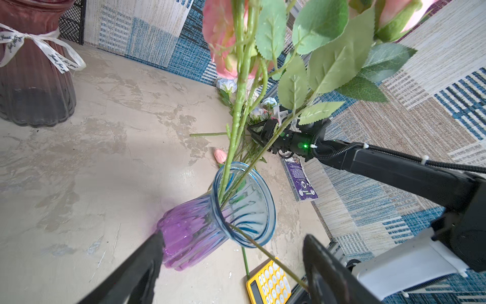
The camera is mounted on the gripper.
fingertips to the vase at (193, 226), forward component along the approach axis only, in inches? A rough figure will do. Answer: 4 in
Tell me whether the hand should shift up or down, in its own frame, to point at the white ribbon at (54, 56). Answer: up
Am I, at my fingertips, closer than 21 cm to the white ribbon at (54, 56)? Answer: no
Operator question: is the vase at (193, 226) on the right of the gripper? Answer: no
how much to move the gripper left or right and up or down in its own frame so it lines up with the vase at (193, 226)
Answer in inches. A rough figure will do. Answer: left 2 in; down 4 in
